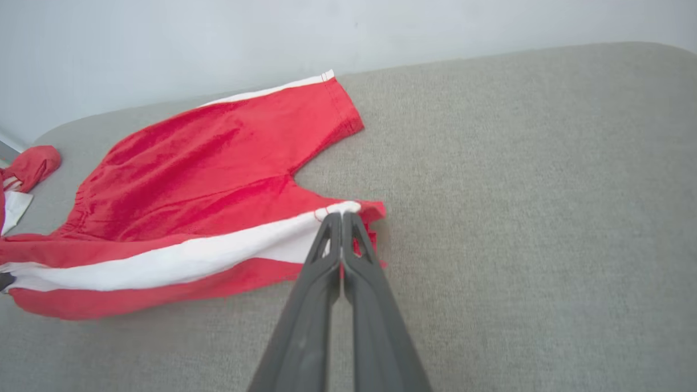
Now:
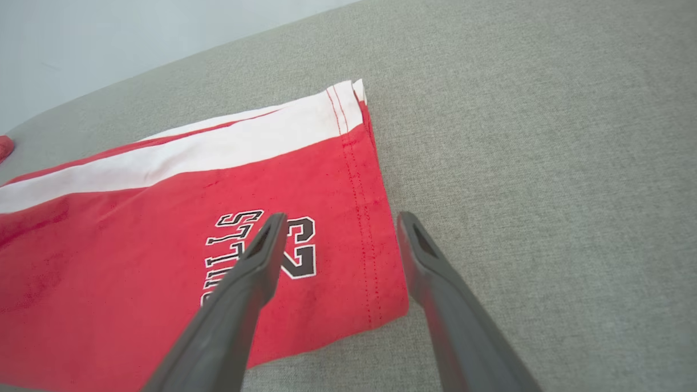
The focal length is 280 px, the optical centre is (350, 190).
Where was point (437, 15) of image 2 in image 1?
[477, 116]
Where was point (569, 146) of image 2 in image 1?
[577, 289]
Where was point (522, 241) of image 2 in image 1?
[527, 370]
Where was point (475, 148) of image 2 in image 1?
[499, 274]
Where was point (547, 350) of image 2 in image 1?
out of view
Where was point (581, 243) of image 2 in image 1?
[573, 379]
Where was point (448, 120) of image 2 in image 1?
[478, 240]
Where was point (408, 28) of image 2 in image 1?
[449, 125]
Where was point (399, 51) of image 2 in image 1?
[440, 153]
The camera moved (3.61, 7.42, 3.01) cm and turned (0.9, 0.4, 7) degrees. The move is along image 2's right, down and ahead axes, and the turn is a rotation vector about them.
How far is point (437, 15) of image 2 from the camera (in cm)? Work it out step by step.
In image 1: (477, 116)
Lens distortion: small
Without the rotation = (477, 116) rotated by (-0.9, -0.4, -7) degrees = (464, 106)
Parallax in y = 106 - 15 = 91 px
Pixels from centre = 106 - 190 = -84 px
Depth = (focal length * move down - pixels from centre * move ahead) / parallax = (280 * 7.42 - (-84) * 3.01) / 91 = (2077.6 - (-252.84)) / 91 = 2330.44 / 91 = 25.6 cm
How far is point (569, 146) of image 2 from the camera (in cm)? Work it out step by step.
In image 1: (577, 289)
Lens distortion: small
Without the rotation = (577, 289) rotated by (-0.9, -0.4, -7) degrees = (585, 265)
Parallax in y = 265 - 146 = 119 px
Pixels from centre = 265 - 190 = 75 px
Depth = (focal length * move down - pixels from centre * move ahead) / parallax = (280 * 7.42 - 75 * 3.01) / 119 = (2077.6 - 225.75) / 119 = 1851.85 / 119 = 15.6 cm
